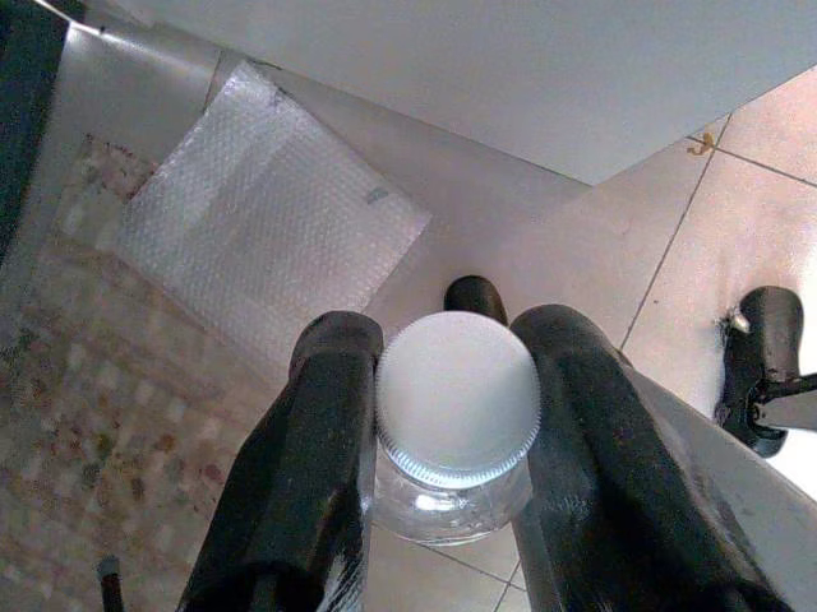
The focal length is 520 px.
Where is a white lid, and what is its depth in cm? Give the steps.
Position in the image: (457, 397)
Endpoints: (458, 311), (458, 487)
Size in the image = 487 - 311 = 176 px
Actual size: about 2.9 cm
Depth = focal length * actual size / size in the image = 520 * 2.9 / 176 = 8.6 cm
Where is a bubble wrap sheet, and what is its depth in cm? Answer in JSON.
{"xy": [267, 230], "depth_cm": 63.4}
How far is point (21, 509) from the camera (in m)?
0.72
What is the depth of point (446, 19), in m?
0.31
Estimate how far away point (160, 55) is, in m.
0.65
